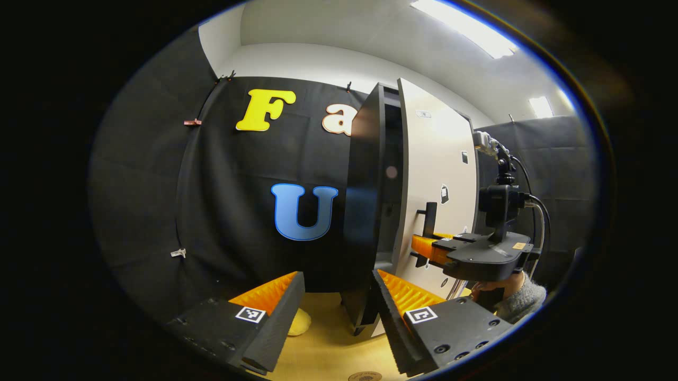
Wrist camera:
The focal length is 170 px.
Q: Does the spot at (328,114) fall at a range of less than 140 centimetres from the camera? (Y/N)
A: Y
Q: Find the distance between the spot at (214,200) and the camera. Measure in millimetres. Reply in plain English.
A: The estimated depth of the spot at (214,200) from the camera is 652 millimetres.
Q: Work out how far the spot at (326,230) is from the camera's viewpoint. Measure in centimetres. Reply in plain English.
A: The camera is separated from the spot at (326,230) by 81.7 centimetres.
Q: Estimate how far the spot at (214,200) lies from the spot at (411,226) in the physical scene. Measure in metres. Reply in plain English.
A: In the real scene, the spot at (411,226) and the spot at (214,200) are separated by 0.810 metres, point to point.
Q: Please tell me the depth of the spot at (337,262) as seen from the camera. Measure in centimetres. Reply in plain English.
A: The spot at (337,262) is at a depth of 82.6 centimetres.
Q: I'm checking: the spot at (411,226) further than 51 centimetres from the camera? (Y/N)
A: N
